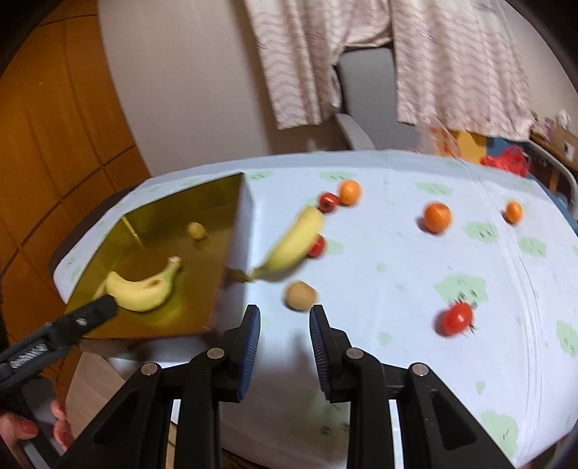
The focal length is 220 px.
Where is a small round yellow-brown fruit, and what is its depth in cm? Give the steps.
Location: (300, 295)
Opposite edges: (293, 309), (306, 283)
Size in the image = √((306 - 293)² + (309 - 283)²) = 29 px
True size ≈ 2.5 cm
Depth = focal length · true size / size in the image = 220 · 2.5 / 29 = 19.0 cm
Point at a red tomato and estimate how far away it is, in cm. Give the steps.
Location: (318, 253)
Opposite edges: (313, 257), (324, 238)
Size in the image = √((324 - 313)² + (257 - 238)²) = 22 px
True size ≈ 2.4 cm
Depth = focal length · true size / size in the image = 220 · 2.4 / 22 = 24.0 cm
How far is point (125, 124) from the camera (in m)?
1.143
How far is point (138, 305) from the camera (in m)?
0.217
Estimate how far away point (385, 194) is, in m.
0.313
